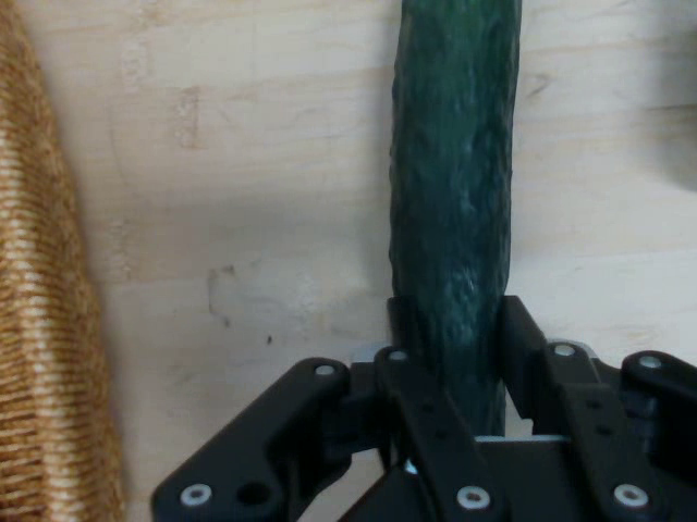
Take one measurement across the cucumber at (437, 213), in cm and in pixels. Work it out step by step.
Real size: about 3.5 cm
Opposite edges: (391, 212), (510, 217)
Size in the image = sqrt((510 - 391)^2 + (217 - 212)^2) = 119 px
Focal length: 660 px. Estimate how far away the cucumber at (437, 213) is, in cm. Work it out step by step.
Depth = focal length * real size / size in the image = 660 * 3.5 / 119 = 19.4 cm
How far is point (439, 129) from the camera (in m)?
0.183
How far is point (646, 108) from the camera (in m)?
0.221
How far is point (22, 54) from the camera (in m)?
0.196
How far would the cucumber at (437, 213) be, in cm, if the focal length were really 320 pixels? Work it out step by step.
Depth = focal length * real size / size in the image = 320 * 3.5 / 119 = 9.4 cm
